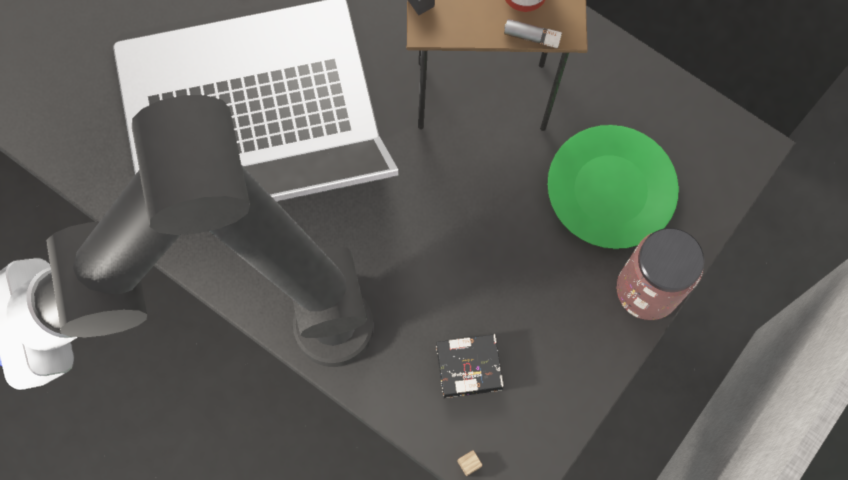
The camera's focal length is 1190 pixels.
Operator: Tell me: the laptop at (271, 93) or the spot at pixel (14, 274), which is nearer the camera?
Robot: the spot at pixel (14, 274)
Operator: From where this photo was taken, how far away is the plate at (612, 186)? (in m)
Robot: 1.61 m
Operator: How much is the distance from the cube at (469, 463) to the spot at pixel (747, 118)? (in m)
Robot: 0.62 m
